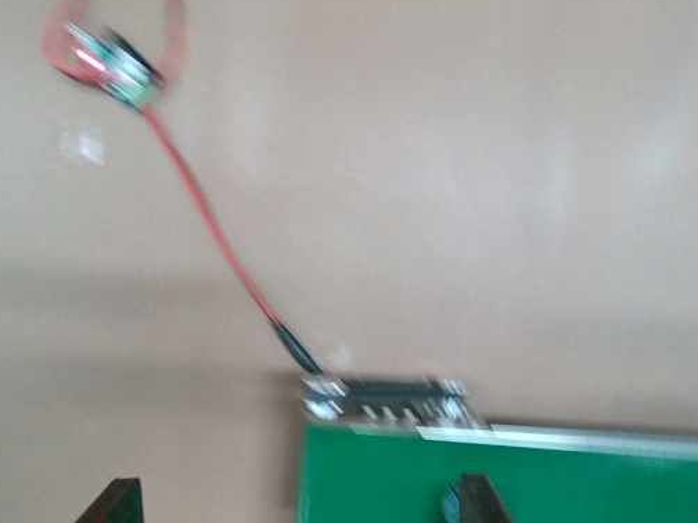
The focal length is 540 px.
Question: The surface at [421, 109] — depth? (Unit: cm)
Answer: 43.0 cm.

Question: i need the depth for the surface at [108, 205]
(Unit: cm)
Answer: I'd say 40.8 cm.

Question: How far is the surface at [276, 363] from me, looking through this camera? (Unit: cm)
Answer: About 43.0 cm from the camera.

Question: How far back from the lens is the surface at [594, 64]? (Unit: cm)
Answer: I'd estimate 44.3 cm.

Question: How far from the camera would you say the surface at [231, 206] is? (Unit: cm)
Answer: Its depth is about 41.9 cm.

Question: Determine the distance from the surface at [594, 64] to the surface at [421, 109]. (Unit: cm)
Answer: Somewhere around 14.8 cm.

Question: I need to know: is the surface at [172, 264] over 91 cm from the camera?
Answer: no

